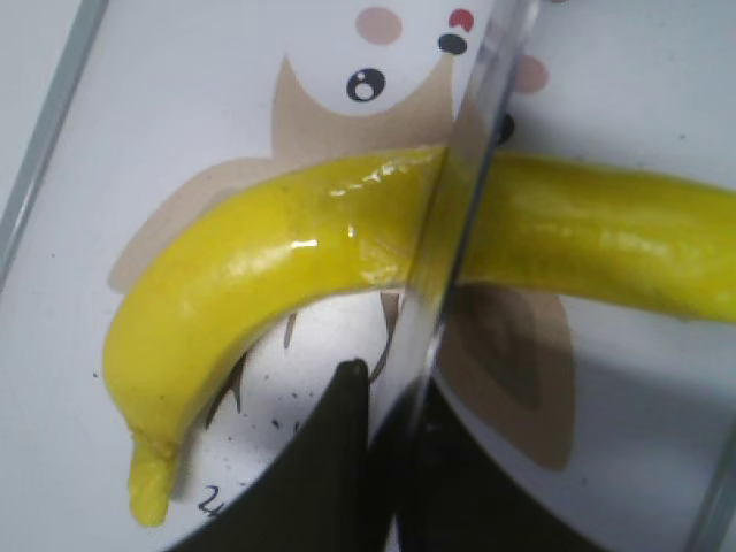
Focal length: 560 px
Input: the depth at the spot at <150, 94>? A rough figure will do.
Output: 16 centimeters
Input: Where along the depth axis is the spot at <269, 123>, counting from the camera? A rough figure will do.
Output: 15 centimeters
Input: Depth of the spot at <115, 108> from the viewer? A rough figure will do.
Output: 16 centimeters
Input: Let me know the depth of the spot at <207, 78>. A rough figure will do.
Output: 15 centimeters
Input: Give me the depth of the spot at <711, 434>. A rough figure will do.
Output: 15 centimeters
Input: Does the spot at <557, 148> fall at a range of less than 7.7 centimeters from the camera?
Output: no
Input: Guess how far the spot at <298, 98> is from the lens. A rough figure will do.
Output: 15 centimeters
